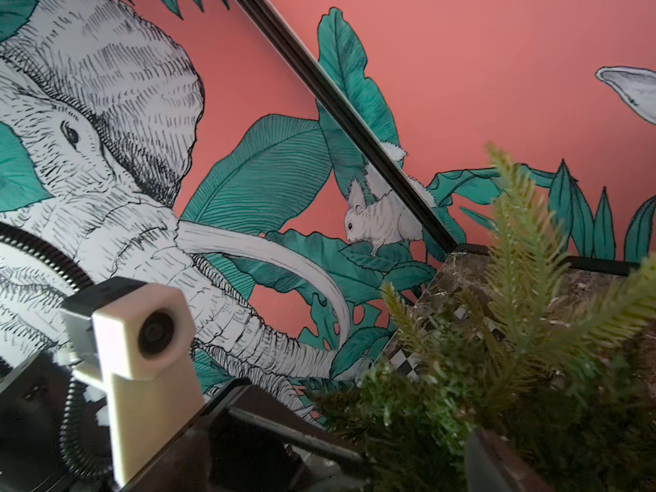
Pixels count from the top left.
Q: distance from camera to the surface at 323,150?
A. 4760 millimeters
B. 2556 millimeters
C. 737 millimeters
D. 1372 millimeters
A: C
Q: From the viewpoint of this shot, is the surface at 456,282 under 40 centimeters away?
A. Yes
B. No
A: B
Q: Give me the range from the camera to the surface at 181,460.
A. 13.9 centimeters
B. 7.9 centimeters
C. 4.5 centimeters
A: B
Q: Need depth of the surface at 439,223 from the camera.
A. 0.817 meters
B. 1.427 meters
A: A
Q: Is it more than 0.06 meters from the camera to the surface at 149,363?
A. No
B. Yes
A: B
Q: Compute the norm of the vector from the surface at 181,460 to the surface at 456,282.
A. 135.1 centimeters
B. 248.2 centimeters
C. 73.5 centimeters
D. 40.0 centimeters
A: C
